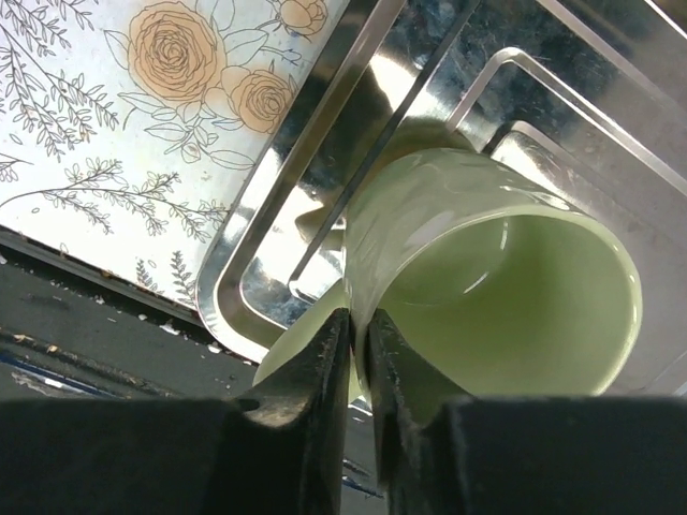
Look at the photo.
[request] Distance from the pale green cup at [503, 279] to the steel tray at [653, 130]? Answer in millimeters.
[reply] 100
[request] Find out if the steel tray at [653, 130] is farther than 130 mm from the camera
[reply] yes
[request] The pale green cup at [503, 279] is how far from the camera? Answer in millimeters.
[reply] 209
[request] depth from camera for the point at [456, 252]
Answer in millimeters.
[reply] 217
